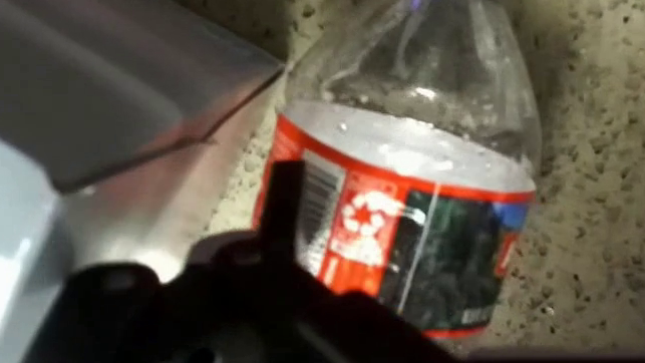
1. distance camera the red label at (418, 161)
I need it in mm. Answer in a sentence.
The depth at the red label at (418, 161) is 164 millimetres.
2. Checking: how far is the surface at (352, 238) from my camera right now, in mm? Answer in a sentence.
From the viewpoint of this photo, the surface at (352, 238) is 165 millimetres away.
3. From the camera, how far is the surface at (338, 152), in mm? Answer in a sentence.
Seen from the camera, the surface at (338, 152) lies at a depth of 170 millimetres.
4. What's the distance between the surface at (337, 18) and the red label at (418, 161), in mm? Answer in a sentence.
As the crow flies, the surface at (337, 18) to the red label at (418, 161) is 70 millimetres.
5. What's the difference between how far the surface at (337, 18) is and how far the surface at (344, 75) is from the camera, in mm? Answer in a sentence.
Measured from the camera, the surface at (337, 18) sits behind the surface at (344, 75) by 37 millimetres.
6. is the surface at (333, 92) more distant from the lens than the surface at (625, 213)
no
